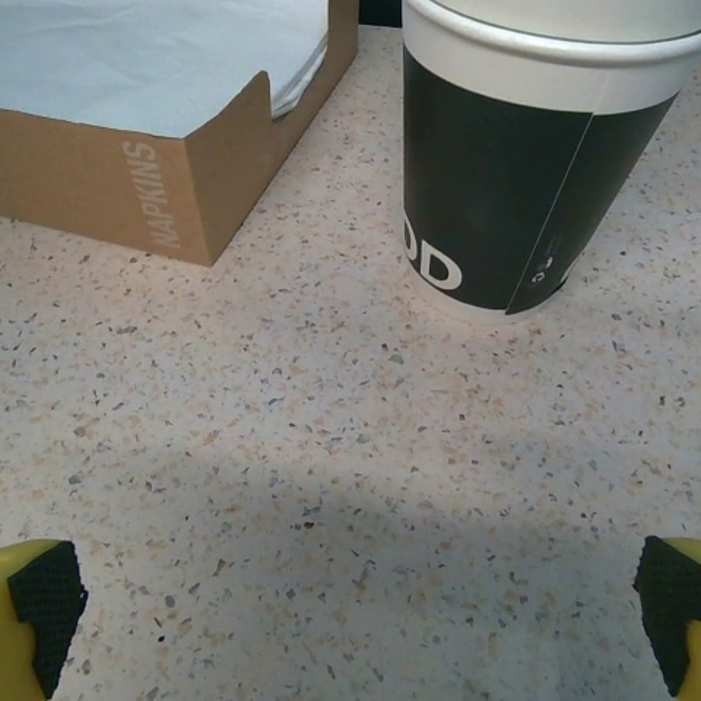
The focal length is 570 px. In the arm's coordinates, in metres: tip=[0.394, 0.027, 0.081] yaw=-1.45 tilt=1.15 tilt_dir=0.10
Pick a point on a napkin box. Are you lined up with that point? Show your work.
Napkin box: pixel (98, 132)
Spot straight below the gripper: (345, 663)
Error right in the picture: about -0.087 m
Error up in the picture: about 0.154 m
Picture right, in the arm's axes = (cos(yaw), sin(yaw)) = (cos(-1.45), sin(-1.45)) = (0.121, -0.993)
Picture up, in the arm's axes = (-sin(yaw), cos(yaw)) = (0.993, 0.121)
Move = error right * picture right + error up * picture up = -0.087 * (0.121, -0.993) + 0.154 * (0.993, 0.121) = (0.142, 0.105) m
Goal = tip + move = (0.394, 0.027) + (0.142, 0.105) = (0.536, 0.132) m
Length of the move = sqrt(0.142^2 + 0.105^2) = 0.177 m
Lined up (within 0.02 m)? 0.177 >= 0.02, so no
